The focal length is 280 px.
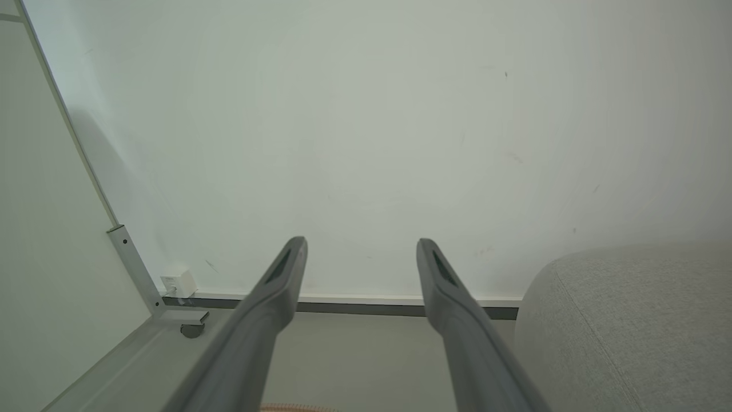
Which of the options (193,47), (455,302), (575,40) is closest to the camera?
(455,302)

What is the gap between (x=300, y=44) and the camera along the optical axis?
22.83 inches

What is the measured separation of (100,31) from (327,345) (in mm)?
998

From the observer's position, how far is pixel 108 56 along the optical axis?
685mm

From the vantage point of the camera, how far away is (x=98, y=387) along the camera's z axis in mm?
725

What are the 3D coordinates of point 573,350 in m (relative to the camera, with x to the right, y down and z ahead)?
(0.233, 0.137, 0.304)

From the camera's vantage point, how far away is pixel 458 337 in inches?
2.85

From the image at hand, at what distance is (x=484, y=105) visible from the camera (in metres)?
0.550

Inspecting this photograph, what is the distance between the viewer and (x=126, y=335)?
30.92 inches

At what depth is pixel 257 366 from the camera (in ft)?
0.223

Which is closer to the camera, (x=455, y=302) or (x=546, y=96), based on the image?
(x=455, y=302)

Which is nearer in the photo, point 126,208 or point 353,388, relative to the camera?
point 353,388

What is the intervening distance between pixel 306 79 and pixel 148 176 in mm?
588

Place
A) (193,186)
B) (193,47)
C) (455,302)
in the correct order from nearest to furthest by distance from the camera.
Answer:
(455,302) → (193,47) → (193,186)

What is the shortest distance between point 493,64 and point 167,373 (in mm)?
1090

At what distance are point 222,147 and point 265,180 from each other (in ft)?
0.453

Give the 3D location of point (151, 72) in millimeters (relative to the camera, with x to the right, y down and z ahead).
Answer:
(-534, -390, 680)

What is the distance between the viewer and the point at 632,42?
1.477 feet

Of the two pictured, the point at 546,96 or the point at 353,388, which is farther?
the point at 353,388

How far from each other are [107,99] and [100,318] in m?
0.596

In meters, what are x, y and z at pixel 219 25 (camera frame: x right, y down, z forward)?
(-0.319, -0.444, 0.598)

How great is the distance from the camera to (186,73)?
66.1 cm

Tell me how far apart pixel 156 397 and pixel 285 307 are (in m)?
0.877
